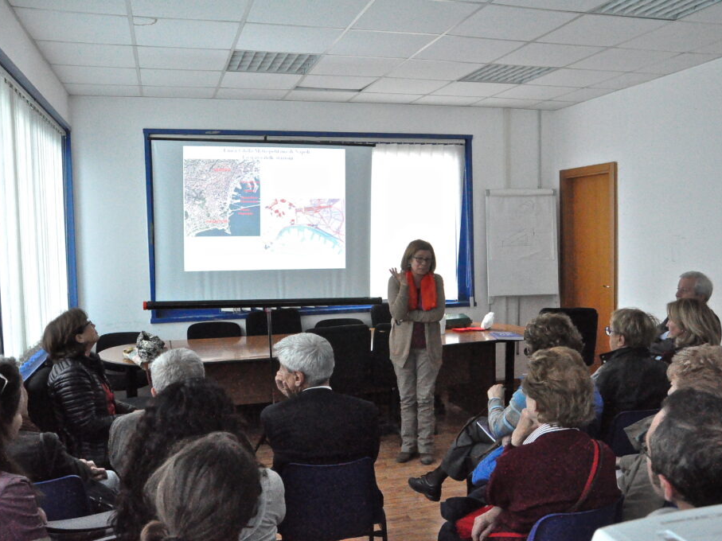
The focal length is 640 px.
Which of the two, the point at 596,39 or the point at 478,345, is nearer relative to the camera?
the point at 596,39

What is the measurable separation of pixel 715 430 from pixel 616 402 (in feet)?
5.30

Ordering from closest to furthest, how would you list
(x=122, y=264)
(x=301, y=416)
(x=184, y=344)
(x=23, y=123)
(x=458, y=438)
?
(x=301, y=416) → (x=458, y=438) → (x=23, y=123) → (x=184, y=344) → (x=122, y=264)

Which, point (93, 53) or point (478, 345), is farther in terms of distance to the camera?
point (478, 345)

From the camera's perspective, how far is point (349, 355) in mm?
4322

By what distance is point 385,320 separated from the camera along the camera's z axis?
6.02 meters

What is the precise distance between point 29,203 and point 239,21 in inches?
70.9

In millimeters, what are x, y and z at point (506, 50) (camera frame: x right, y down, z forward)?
(1041, -1572, 4531)

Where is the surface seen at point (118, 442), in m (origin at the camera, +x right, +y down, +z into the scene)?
(-0.88, 0.62, 2.32)

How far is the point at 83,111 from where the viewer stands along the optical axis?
5814 mm

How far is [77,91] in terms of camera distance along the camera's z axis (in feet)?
18.5

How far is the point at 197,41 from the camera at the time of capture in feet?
13.9

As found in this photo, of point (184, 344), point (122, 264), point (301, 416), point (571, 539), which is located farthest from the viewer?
point (122, 264)

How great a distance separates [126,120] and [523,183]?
13.4 feet

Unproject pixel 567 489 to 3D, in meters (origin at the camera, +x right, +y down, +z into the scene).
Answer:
(0.56, 0.60, 1.73)

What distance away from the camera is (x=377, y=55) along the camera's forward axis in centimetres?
462

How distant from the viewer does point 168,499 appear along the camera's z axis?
121cm

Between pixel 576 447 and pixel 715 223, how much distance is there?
387 centimetres

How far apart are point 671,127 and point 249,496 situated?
5.19m

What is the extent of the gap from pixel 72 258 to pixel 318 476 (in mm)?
4423

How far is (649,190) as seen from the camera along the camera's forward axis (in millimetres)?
5574

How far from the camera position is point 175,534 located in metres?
1.19
